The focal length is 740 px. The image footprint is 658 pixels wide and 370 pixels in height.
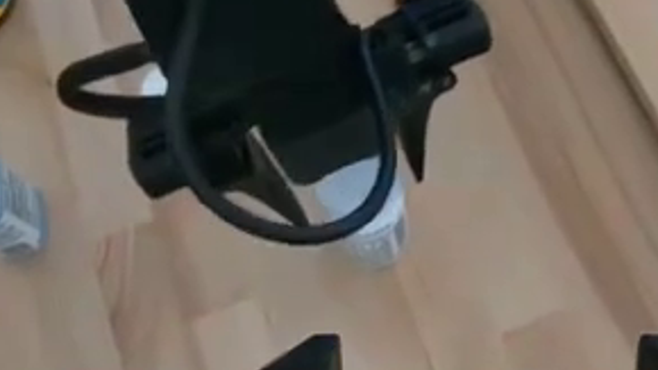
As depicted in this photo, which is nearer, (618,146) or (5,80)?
(618,146)

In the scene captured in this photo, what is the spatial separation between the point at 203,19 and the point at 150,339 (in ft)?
0.984

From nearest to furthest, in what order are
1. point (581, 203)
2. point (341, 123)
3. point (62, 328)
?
point (341, 123), point (581, 203), point (62, 328)

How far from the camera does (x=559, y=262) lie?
459mm

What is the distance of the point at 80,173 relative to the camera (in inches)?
21.63

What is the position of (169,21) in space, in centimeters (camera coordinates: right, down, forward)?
(-4.9, -5.1, 24.3)

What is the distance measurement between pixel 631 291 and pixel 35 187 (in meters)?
0.412

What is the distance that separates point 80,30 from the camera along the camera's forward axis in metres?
0.599

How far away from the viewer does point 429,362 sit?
450mm

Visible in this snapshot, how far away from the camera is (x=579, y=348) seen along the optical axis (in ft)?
1.427

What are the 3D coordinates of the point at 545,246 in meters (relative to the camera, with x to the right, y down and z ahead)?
(0.141, 0.040, 0.464)

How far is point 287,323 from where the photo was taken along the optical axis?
18.77 inches

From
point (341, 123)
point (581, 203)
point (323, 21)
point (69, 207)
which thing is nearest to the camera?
point (323, 21)

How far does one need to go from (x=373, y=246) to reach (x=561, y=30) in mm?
222

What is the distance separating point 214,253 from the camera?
0.505 m

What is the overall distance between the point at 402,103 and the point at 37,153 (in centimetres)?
31.4

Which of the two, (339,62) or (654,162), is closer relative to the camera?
(339,62)

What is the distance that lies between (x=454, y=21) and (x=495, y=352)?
0.685ft

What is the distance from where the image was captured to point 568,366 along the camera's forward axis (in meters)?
0.432

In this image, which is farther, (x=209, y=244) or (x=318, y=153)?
(x=209, y=244)

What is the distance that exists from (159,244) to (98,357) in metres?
0.083

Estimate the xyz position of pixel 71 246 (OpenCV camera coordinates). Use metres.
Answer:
(-0.173, 0.043, 0.528)

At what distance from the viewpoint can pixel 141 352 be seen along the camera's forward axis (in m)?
0.487
